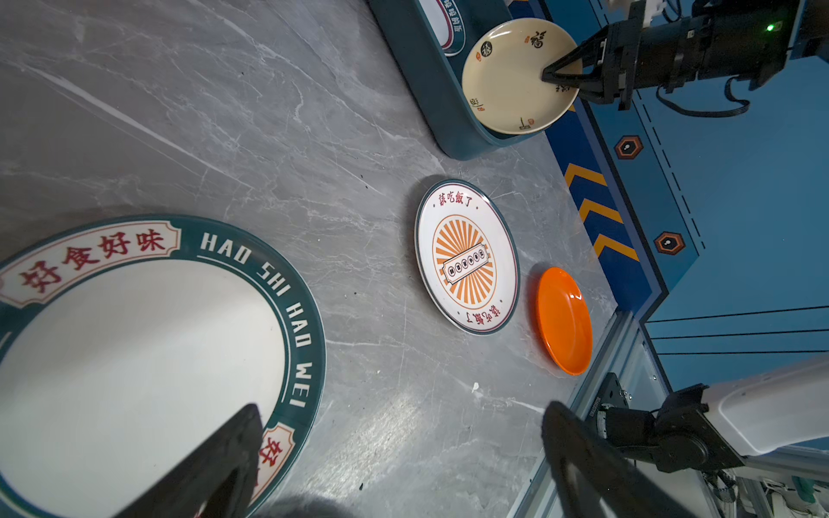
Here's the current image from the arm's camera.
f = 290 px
Operator: How far should the hand move laterally to line up with the dark teal plastic bin @ x=433, y=72? Report lengths in metres. No need to be exact.
Robot: 0.03 to the right
Operator: Would a 0.05 m advance of the TCP along its approach vector fall short of the green-rimmed plate @ x=162, y=324? Answer yes or no.
Robot: yes
Operator: Which one is the hand closer to, the white sunburst plate @ x=464, y=247 or the cream plate @ x=516, y=105?
Robot: white sunburst plate
